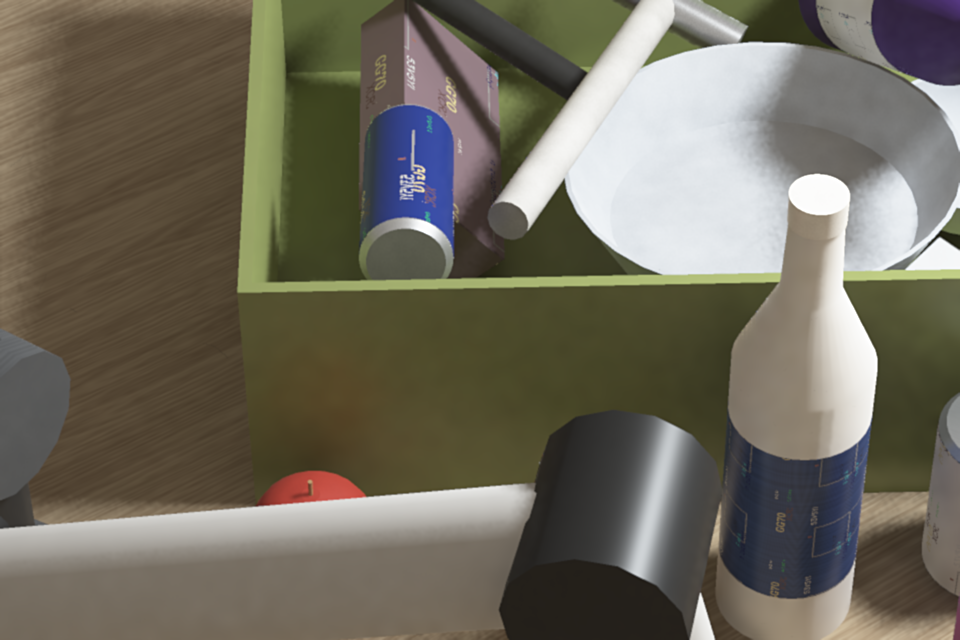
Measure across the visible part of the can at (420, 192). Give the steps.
True span ≈ 5.2 cm
Endpoints: (362, 192), (453, 192)
Span in pixels = 453 - 362 = 91 px
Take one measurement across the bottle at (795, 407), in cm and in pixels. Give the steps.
True span ≈ 7.5 cm
Endpoints: (728, 403), (871, 413)
Span in pixels = sqrt((871 - 728)^2 + (413 - 403)^2) = 143 px
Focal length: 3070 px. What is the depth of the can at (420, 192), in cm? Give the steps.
Depth = focal length * true span / span in pixels = 3070 * 5.2 / 91 = 175.4 cm
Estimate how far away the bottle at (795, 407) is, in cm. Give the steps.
Depth = focal length * true span / span in pixels = 3070 * 7.5 / 143 = 161.0 cm
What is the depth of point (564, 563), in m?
1.130
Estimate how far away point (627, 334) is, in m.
1.691
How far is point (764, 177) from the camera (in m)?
1.885
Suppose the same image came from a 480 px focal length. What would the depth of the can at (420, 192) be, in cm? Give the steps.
Depth = focal length * true span / span in pixels = 480 * 5.2 / 91 = 27.4 cm
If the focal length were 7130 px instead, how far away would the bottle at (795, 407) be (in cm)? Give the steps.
Depth = focal length * true span / span in pixels = 7130 * 7.5 / 143 = 374.0 cm
